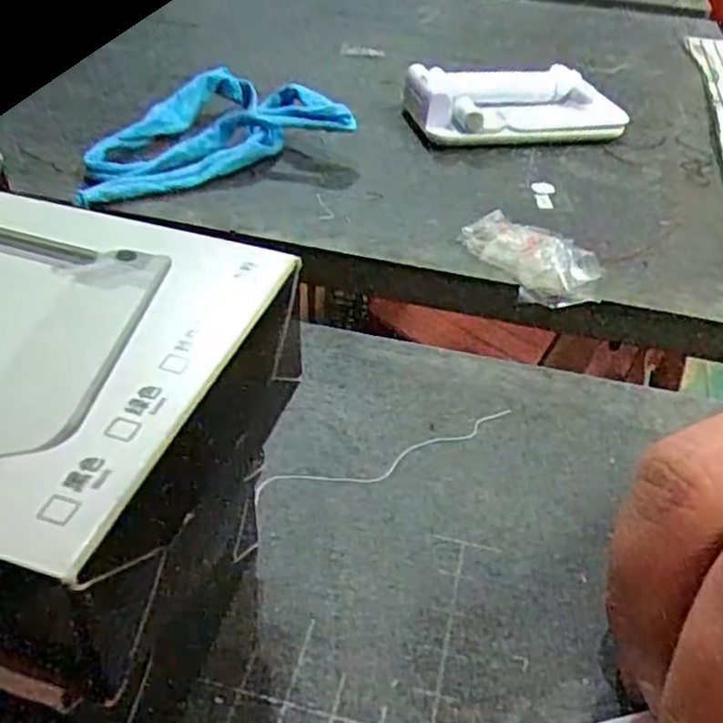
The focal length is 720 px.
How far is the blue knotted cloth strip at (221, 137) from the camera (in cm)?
34.1
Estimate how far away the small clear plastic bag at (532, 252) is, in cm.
28.2
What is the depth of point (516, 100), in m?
0.36
